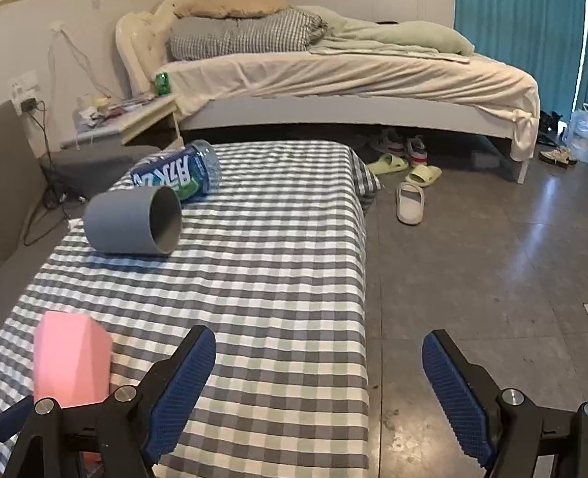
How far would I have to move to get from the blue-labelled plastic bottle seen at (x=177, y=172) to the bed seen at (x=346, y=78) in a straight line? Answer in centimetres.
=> 117.0 cm.
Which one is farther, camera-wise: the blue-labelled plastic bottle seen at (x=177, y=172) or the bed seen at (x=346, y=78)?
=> The bed.
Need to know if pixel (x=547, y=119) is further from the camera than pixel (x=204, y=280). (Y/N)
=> Y.
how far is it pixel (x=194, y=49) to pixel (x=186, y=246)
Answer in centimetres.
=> 157.6 cm.
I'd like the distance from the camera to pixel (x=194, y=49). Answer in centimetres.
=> 142.5 cm.
